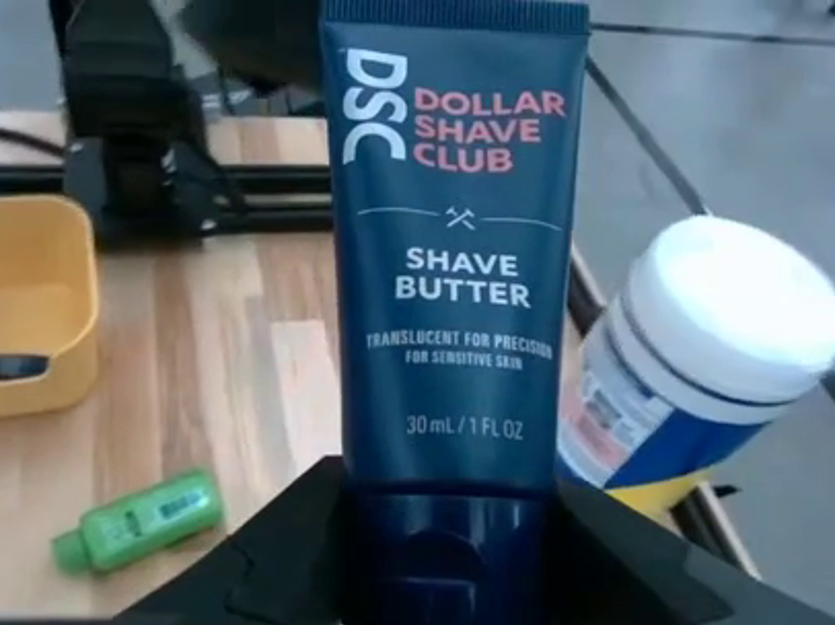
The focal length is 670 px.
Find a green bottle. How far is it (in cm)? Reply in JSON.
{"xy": [165, 512], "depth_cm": 40.6}
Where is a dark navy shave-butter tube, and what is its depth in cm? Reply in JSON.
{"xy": [453, 75], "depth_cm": 9.2}
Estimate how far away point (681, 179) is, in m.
2.592
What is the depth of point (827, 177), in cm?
282.1
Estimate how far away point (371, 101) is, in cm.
9.2
